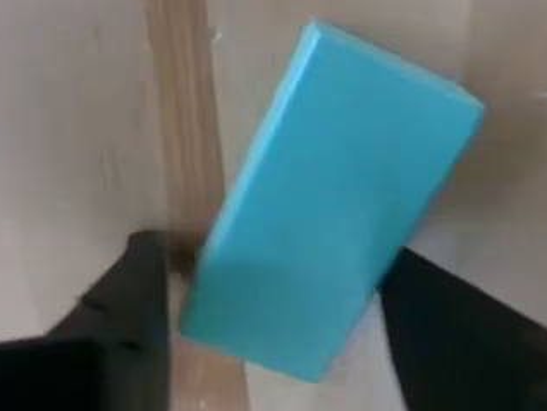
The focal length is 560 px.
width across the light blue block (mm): 29
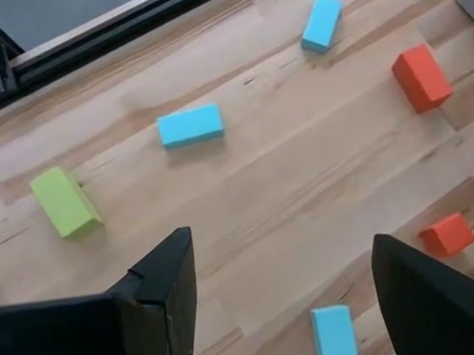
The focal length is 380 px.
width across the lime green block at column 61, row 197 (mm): 34
